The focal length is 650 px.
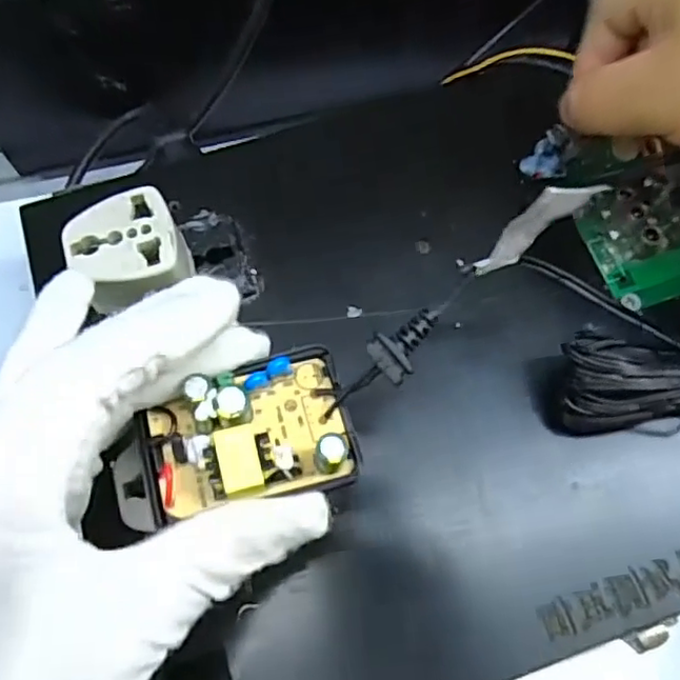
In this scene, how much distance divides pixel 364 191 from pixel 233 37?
146 millimetres

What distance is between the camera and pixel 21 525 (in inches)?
5.33

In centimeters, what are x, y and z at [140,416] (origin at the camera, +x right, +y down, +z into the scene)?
(-5.4, 2.1, 17.8)

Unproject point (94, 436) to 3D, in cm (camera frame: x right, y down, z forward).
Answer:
(-5.4, 2.1, 14.4)

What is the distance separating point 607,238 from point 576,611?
14.1 centimetres

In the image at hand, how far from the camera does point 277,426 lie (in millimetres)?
181

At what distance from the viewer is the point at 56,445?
0.453 feet

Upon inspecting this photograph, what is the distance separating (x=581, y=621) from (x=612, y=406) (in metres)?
0.071

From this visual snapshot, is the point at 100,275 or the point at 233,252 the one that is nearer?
the point at 100,275

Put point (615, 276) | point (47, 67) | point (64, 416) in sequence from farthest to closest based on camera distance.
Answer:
point (47, 67) > point (615, 276) > point (64, 416)

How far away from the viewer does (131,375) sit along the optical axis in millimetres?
147

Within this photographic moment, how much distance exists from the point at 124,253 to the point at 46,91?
0.425 ft

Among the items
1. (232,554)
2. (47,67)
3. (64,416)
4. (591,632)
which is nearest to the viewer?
(64,416)

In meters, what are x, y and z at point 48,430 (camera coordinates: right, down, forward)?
(-0.061, 0.019, 0.138)

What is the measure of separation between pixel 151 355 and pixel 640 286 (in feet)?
0.634

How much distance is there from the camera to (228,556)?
16.3 centimetres

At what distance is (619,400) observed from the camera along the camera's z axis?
223 mm

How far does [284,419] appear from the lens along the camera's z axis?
0.597 feet

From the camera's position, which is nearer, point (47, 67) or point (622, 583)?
point (622, 583)

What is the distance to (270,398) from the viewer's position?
0.603 ft

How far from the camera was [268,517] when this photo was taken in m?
0.166

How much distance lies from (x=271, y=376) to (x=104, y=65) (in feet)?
0.637
